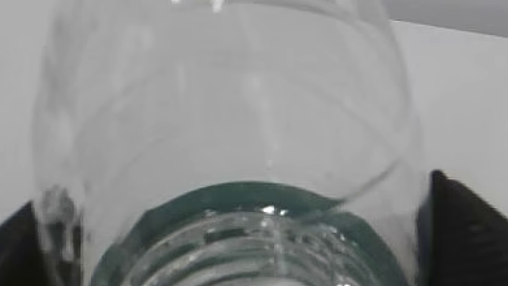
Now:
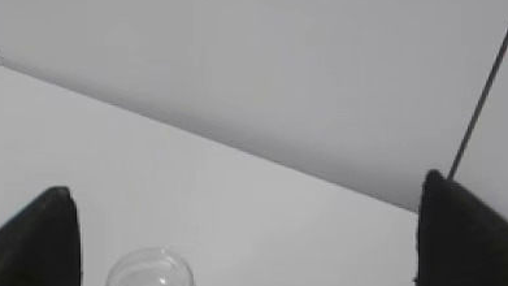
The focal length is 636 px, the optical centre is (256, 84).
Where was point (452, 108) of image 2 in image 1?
out of view
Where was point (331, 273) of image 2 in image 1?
out of view
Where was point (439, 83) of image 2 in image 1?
out of view
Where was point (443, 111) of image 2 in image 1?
out of view
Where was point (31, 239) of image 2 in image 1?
on the gripper
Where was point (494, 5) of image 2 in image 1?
out of view
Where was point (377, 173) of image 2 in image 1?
out of view
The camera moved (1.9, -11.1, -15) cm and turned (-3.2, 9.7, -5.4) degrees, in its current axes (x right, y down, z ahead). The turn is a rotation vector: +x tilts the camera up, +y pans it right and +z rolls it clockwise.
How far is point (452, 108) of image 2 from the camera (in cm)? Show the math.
Match in image 1: out of view, so can't triangulate
Estimated depth ≈ 43.8 cm
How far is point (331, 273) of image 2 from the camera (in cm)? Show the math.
Match in image 1: out of view, so can't triangulate
Estimated depth ≈ 42.6 cm
